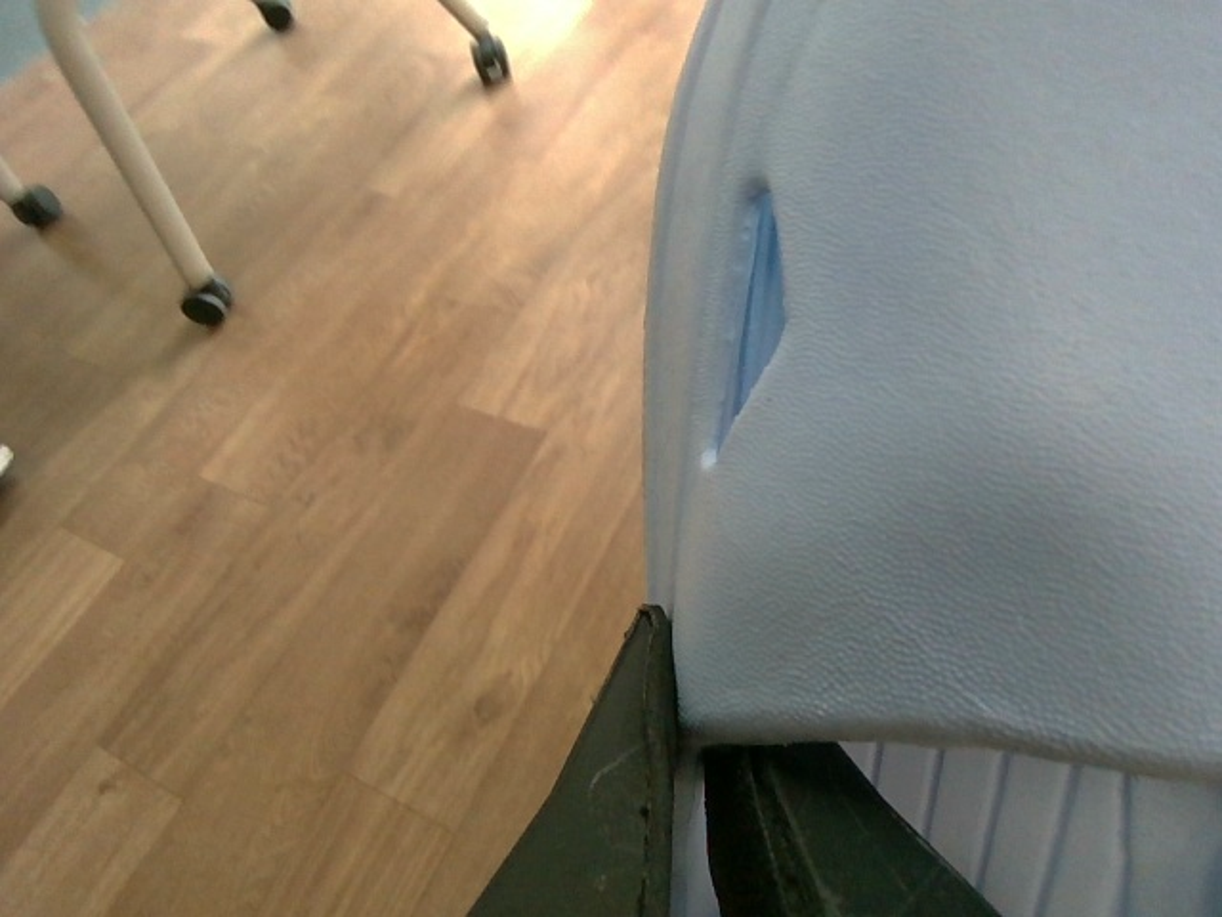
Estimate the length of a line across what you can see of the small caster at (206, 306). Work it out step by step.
True size ≈ 5.7 cm
Edges: (193, 320), (228, 285)
Size in pixels = √((228 − 193)² + (320 − 285)²) = 49 px
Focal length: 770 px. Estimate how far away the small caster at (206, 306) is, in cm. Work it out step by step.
Distance = focal length × true size / size in pixels = 770 × 5.7 / 49 = 89.6 cm
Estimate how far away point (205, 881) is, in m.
0.56
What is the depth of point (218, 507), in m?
0.74
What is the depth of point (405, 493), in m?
0.72
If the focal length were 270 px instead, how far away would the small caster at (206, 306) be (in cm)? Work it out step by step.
Distance = focal length × true size / size in pixels = 270 × 5.7 / 49 = 31.4 cm
